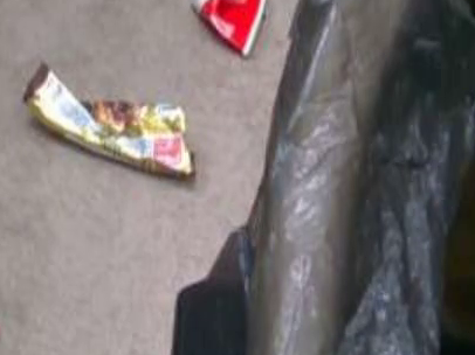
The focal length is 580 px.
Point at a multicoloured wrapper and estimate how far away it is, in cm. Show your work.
Position in the image: (132, 133)
Opposite edges: (24, 94), (187, 147)
Size in the image = sqrt((187 - 24)^2 + (147 - 94)^2) = 171 px
Real size ≈ 18.9 cm
Depth = focal length * real size / size in the image = 580 * 18.9 / 171 = 64.1 cm
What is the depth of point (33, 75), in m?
0.701
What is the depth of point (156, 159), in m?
0.639
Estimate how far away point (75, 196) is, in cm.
60.2
